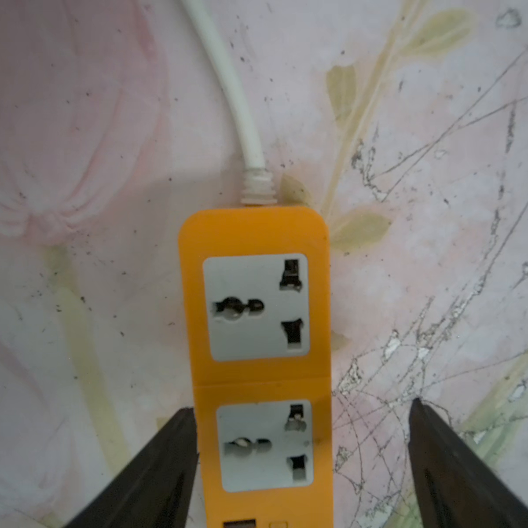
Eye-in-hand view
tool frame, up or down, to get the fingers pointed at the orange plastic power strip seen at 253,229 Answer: Up
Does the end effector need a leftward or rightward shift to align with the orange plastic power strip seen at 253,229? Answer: Left
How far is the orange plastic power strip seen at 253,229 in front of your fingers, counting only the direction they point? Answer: 22mm
